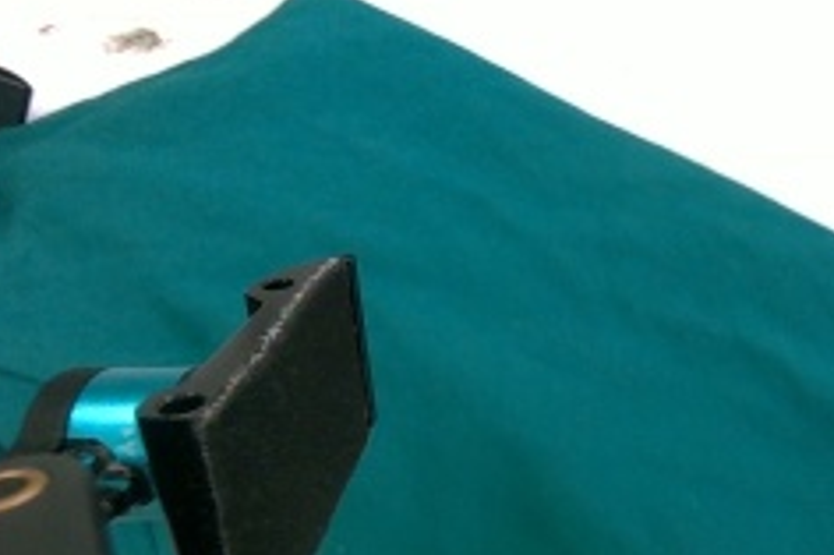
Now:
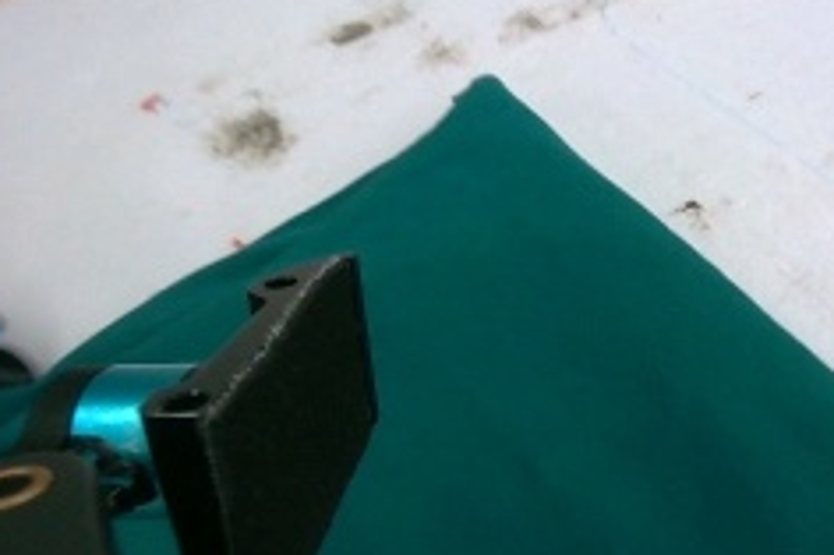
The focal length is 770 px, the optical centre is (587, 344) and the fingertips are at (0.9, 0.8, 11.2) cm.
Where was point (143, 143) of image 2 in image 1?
[48, 51]
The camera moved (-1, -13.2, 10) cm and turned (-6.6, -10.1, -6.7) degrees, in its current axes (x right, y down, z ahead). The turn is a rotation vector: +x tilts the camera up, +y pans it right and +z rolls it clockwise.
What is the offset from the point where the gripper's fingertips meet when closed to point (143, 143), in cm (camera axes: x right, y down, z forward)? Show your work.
Match in image 1: (48, 51)
Lens distortion: small
Without the rotation = (48, 51) rotated by (6.6, 10.1, 6.7) degrees = (247, -73)
Disparity in y = -73 − 143 = -216 px
Pixels from centre = -73 − 344 = -417 px
Depth = (focal length × move down − pixels from centre × move ahead) / disparity = (770 × (-13.2) − (-417) × 10) / (-216) = (-10164 − (-4170)) / (-216) = -5994 / (-216) = 27.8 cm
Right of the camera ≈ -16.2 cm
Down from the camera ≈ -7.4 cm
Offset = (right, down, depth) − fingertips = (-16.2, -7.4, 27.8) − (0.9, 0.8, 11.2) = (-17.1, -8.2, 16.6) cm
Is that point where the fingertips would close? no
